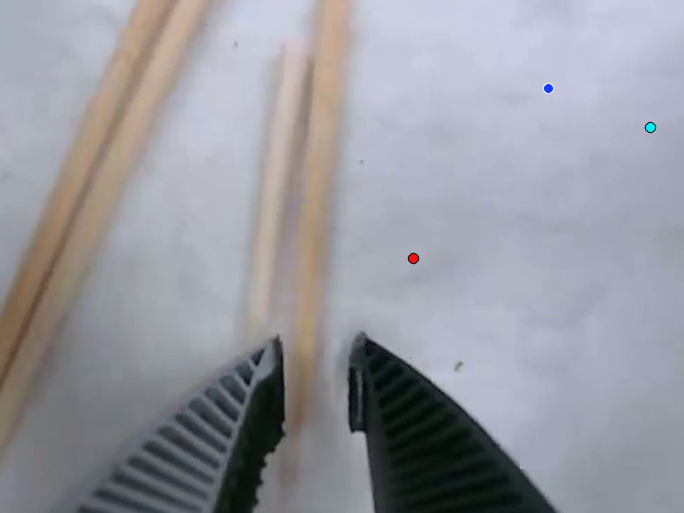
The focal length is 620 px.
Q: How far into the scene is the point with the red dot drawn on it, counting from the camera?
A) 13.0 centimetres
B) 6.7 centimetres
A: A)
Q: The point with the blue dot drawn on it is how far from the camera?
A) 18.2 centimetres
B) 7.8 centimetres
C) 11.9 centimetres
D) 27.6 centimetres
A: C)
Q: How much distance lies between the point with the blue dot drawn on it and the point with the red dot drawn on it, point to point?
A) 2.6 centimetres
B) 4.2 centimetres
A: B)
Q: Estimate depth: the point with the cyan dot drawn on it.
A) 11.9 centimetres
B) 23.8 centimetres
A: A)
